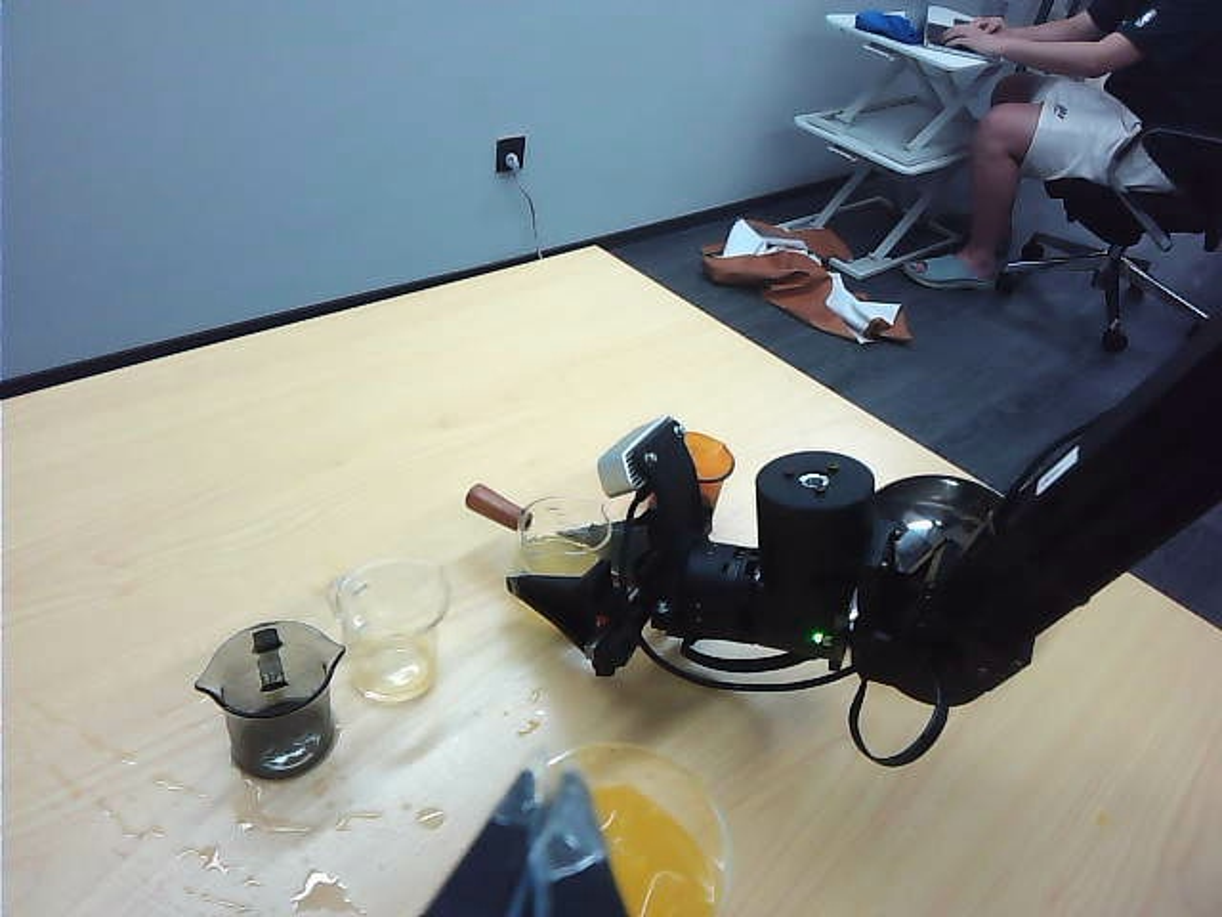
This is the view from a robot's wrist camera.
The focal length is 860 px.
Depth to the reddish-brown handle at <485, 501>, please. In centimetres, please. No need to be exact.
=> 59 centimetres from the camera.
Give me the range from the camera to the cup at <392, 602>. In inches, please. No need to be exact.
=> The camera is 22 inches from the cup at <392, 602>.
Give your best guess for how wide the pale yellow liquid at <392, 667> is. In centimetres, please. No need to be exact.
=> The pale yellow liquid at <392, 667>: about 5 centimetres.
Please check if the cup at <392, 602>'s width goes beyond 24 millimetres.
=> Yes.
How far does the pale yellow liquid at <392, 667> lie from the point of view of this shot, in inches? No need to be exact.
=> It's 20 inches away.
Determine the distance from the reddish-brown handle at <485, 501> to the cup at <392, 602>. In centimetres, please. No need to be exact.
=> Close to 9 centimetres.
